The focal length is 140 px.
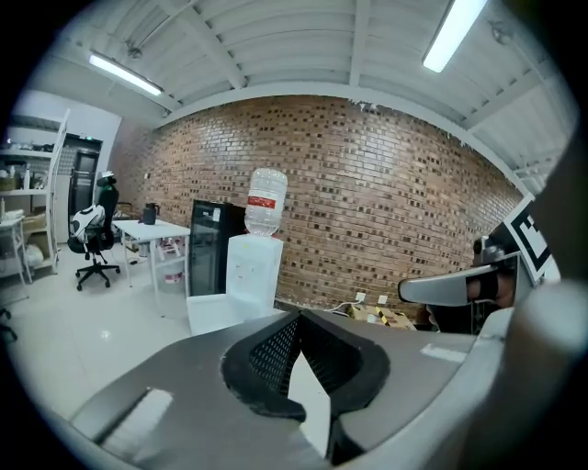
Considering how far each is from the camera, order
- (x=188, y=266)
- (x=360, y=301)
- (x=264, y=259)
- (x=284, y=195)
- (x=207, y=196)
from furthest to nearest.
(x=207, y=196) → (x=360, y=301) → (x=188, y=266) → (x=284, y=195) → (x=264, y=259)

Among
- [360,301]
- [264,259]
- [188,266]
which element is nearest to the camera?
[264,259]

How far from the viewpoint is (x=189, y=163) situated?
146.0 cm

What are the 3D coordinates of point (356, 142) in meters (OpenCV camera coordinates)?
(0.562, -0.885, 1.102)

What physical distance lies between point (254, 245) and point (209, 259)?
0.567 meters

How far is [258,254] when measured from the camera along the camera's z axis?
0.785 meters

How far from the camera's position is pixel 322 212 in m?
1.234

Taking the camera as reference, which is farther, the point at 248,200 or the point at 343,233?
the point at 343,233

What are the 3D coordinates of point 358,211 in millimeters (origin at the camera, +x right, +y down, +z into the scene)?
(563, -224, 1177)

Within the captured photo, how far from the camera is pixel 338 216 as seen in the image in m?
1.214

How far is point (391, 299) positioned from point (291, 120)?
2.111 metres

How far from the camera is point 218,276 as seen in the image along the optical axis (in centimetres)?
103.6

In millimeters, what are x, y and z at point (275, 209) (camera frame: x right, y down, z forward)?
(-129, -164, 835)

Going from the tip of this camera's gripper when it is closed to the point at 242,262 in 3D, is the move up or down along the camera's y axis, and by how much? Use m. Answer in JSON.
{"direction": "down", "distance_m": 0.110}

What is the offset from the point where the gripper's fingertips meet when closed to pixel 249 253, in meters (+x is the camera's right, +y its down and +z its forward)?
(-0.284, 0.050, 0.683)

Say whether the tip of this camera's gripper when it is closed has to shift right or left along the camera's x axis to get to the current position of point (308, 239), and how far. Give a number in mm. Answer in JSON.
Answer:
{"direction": "right", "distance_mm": 104}

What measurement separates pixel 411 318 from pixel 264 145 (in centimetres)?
248.5

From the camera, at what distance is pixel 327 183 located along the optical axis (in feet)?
3.925

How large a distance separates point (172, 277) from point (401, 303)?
240.1cm

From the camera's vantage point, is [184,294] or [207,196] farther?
[207,196]

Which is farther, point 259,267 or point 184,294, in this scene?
point 184,294

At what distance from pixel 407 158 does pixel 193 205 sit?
79.80 inches

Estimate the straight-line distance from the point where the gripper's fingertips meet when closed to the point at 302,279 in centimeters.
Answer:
128.5

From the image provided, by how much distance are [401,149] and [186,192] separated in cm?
254.8

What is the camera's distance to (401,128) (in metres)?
0.989

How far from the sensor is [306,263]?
4.315ft

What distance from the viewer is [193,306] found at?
29.05 inches
